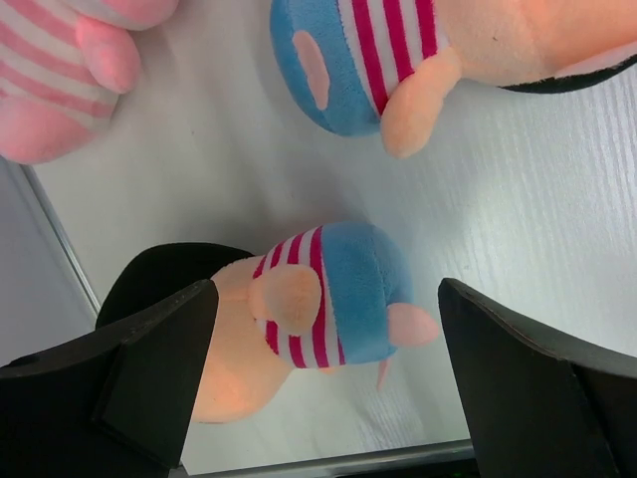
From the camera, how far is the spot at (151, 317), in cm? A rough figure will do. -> roughly 10 centimetres
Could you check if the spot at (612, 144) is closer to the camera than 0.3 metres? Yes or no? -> yes
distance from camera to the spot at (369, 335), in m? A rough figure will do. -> roughly 0.18 metres
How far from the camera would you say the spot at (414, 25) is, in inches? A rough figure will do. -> roughly 6 inches
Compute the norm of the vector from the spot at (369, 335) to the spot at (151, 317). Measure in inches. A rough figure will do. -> roughly 4 inches
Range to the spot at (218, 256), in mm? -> roughly 209 millimetres
